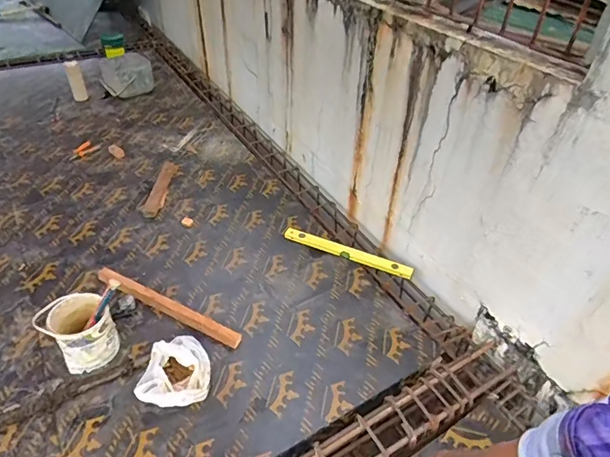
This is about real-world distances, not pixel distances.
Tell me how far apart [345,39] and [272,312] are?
121.7 centimetres

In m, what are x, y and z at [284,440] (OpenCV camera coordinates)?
(-0.063, 0.652, 1.334)

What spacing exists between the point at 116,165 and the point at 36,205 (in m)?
0.473

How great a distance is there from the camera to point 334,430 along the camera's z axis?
1.373 m

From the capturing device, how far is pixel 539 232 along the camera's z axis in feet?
4.280

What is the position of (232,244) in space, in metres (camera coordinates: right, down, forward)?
(-0.340, 0.077, 2.028)

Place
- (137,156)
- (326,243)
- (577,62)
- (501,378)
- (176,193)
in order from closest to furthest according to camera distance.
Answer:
(577,62), (501,378), (326,243), (176,193), (137,156)

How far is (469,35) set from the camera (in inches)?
53.70

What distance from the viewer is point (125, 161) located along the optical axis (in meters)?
2.540

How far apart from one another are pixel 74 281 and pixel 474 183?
5.326 ft

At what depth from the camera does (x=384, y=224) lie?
2065 mm

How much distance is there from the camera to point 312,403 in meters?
1.425

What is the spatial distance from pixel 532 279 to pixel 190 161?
6.298 feet

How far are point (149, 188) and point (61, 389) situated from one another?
1.173m

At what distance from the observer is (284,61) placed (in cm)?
249.7

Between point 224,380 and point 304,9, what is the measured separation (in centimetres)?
177.0

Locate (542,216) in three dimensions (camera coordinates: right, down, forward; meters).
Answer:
(0.709, -0.034, 1.281)

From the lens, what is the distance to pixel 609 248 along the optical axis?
113.3 centimetres

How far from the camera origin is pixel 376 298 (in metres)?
1.809

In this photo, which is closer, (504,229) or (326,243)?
(504,229)

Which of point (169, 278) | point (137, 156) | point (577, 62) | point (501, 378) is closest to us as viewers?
point (577, 62)

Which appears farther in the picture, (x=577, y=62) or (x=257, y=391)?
(x=257, y=391)

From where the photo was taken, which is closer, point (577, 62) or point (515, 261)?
point (577, 62)
